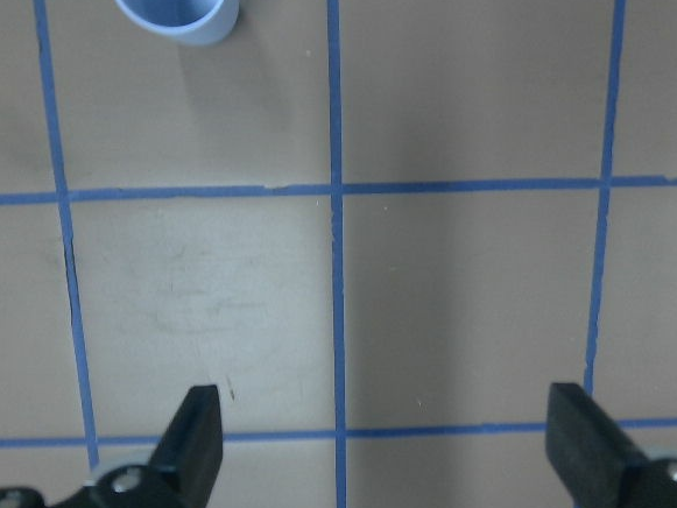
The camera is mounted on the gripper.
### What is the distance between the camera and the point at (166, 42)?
45.5 centimetres.

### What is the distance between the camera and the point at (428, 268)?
49.7 centimetres.

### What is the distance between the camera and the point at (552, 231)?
49.2 centimetres.

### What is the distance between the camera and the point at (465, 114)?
47.1 centimetres.

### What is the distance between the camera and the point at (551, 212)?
48.9 centimetres.

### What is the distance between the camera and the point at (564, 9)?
45.5 centimetres.

